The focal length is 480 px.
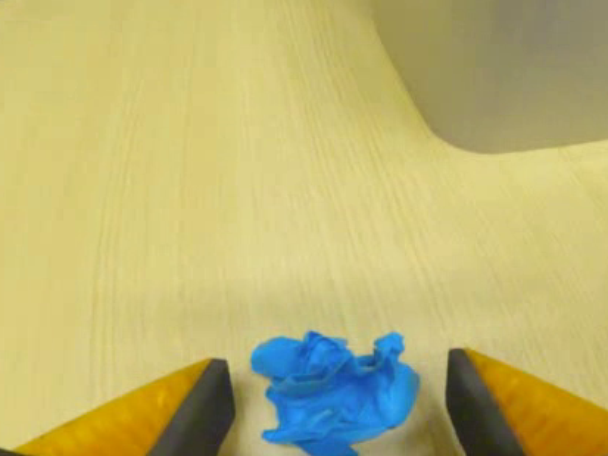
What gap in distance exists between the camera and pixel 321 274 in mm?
204

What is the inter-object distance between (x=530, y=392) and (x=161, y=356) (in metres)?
0.139

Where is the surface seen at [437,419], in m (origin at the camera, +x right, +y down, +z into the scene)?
(0.049, 0.085, 0.161)

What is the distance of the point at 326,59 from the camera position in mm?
300

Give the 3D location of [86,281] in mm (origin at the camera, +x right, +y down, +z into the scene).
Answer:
(-102, 31, 205)

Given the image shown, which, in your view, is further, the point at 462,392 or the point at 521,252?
the point at 521,252

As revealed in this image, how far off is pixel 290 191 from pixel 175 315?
0.088m

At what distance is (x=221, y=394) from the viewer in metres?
0.142

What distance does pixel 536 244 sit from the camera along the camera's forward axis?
0.673ft

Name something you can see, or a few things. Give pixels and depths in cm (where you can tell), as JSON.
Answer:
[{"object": "pale wood-grain table", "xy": [56, 209], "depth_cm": 23.1}, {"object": "blue crumpled paper", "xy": [334, 396]}]

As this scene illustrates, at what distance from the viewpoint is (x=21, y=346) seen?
185 millimetres

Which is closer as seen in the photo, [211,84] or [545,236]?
[545,236]

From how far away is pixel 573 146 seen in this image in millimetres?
242

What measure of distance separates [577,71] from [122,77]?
288 mm

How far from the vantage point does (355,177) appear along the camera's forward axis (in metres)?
0.235

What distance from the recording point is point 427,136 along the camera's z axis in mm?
251

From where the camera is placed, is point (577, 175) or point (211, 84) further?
point (211, 84)

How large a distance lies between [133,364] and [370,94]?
21.5 cm
